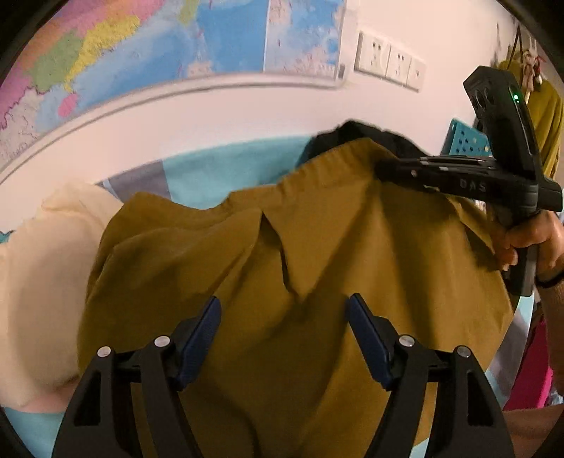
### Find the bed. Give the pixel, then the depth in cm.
(226, 166), 30 centimeters

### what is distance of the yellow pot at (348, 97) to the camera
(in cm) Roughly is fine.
I can't tell, because I don't see any yellow pot.

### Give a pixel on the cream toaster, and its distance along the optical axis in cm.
I can't spot any cream toaster.

